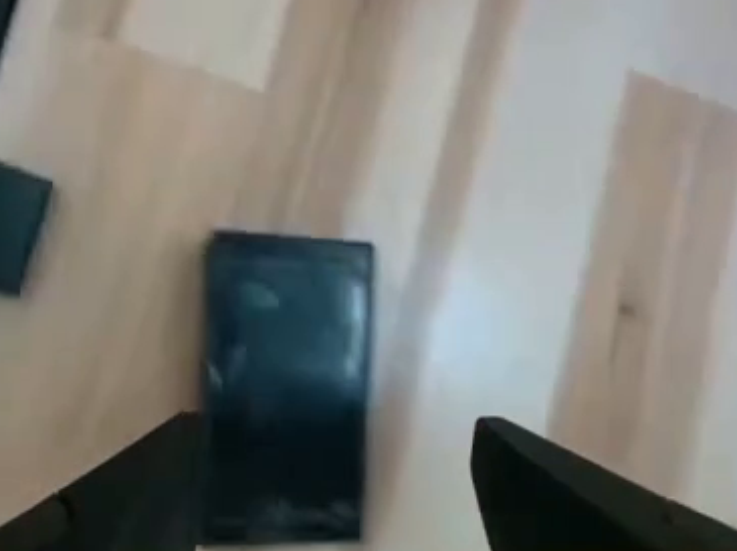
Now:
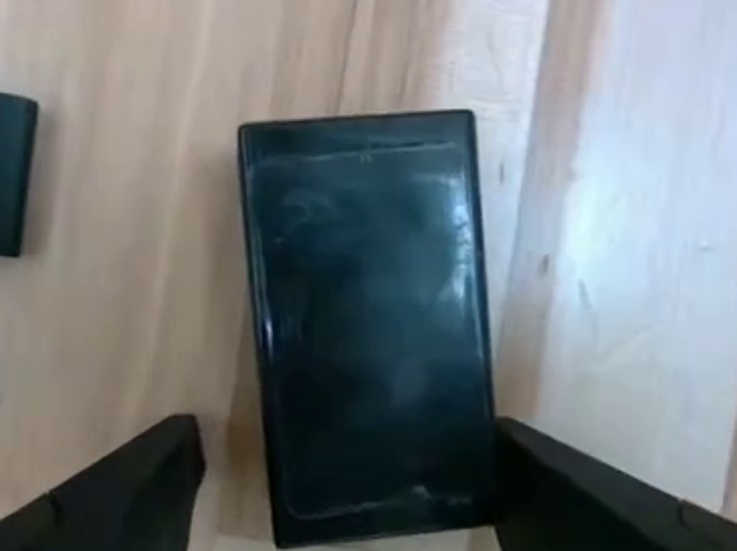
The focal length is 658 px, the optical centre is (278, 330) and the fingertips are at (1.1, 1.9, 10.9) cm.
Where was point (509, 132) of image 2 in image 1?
[397, 261]
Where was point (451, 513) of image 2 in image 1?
[338, 529]
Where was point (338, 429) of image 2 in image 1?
[252, 459]
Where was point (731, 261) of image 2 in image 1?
[536, 375]
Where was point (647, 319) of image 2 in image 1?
[478, 408]
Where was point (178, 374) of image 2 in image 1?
[133, 404]
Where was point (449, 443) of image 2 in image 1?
[341, 477]
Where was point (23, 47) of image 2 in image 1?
[48, 139]
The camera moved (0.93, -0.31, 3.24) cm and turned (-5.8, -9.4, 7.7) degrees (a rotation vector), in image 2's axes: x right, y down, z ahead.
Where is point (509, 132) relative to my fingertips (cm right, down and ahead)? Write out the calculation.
In image 1: (397, 261)
Lens distortion: small
Corrected for the turn = (397, 261) rotated by (5.8, 9.4, -7.7) degrees = (500, 164)
Parallax in y = 164 - 132 = 32 px
Pixels from centre = 164 - 330 = -166 px
Depth = (focal length * move down - pixels from centre * move ahead) / parallax = (658 * (-0.31) - (-166) * 3.24) / 32 = (-203.98 - (-537.84)) / 32 = 333.86 / 32 = 10.4 cm
Right of the camera = (x - centre x) * depth / focal length = (509 - 278) * 10.4 / 658 = 3.7 cm
Down from the camera = (y - centre y) * depth / focal length = (132 - 330) * 10.4 / 658 = -3.1 cm
From the fingertips = (right, down, depth) - fingertips = (3.7, -3.1, 10.4) - (1.1, 1.9, 10.9) = (2.6, -5.0, -0.5) cm
If I closed now, would that point be between the fingertips? no
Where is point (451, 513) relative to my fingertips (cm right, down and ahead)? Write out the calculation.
In image 1: (338, 529)
Lens distortion: small
Corrected for the turn = (338, 529) rotated by (5.8, 9.4, -7.7) degrees = (469, 446)
Parallax in y = 446 - 513 = -67 px
Pixels from centre = 446 - 330 = 116 px
Depth = (focal length * move down - pixels from centre * move ahead) / parallax = (658 * (-0.31) - 116 * 3.24) / (-67) = (-203.98 - 375.84) / (-67) = -579.82 / (-67) = 8.7 cm
Right of the camera = (x - centre x) * depth / focal length = (451 - 278) * 8.7 / 658 = 2.3 cm
Down from the camera = (y - centre y) * depth / focal length = (513 - 330) * 8.7 / 658 = 2.4 cm
From the fingertips = (right, down, depth) - fingertips = (2.3, 2.4, 8.7) - (1.1, 1.9, 10.9) = (1.2, 0.5, -2.2) cm
If I closed now, would that point be between the fingertips? yes
